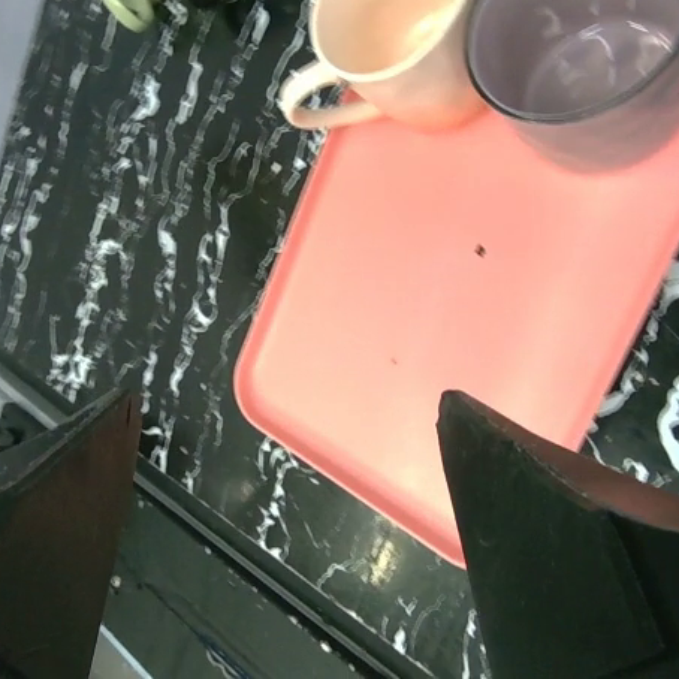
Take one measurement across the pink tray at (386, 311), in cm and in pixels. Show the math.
Physical size ≈ 22.1 cm
Opposite edges: (321, 151), (643, 313)
Size in pixels = √((643 − 321)² + (313 − 151)²) = 360 px
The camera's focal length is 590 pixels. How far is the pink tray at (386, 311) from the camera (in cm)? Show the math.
Distance from the camera = focal length × physical size / size in pixels = 590 × 22.1 / 360 = 36.2 cm
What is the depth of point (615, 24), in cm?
28.2
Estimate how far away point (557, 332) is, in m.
0.31
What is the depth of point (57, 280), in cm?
58.4
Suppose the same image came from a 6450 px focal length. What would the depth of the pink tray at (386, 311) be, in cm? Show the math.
Distance from the camera = focal length × physical size / size in pixels = 6450 × 22.1 / 360 = 396.0 cm
